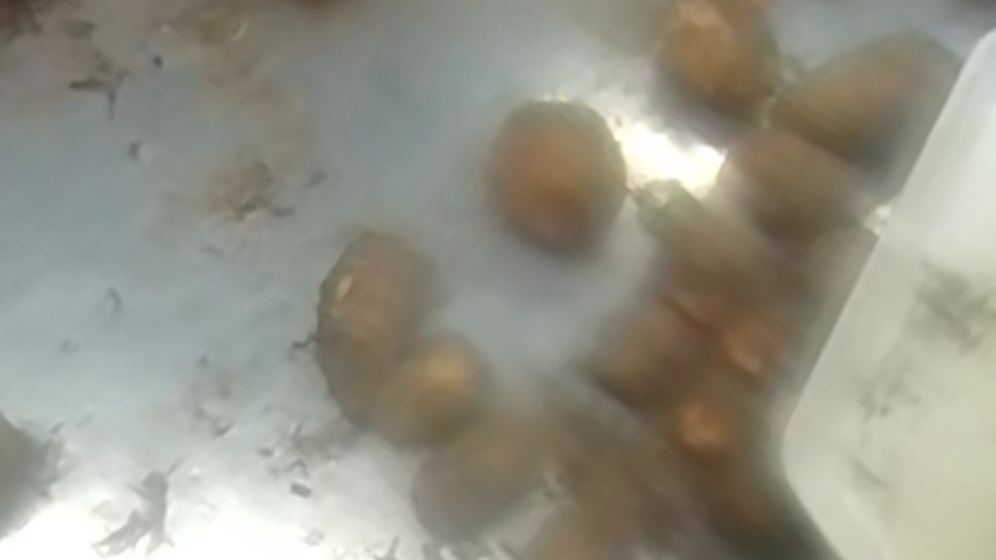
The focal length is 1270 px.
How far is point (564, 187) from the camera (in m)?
0.514
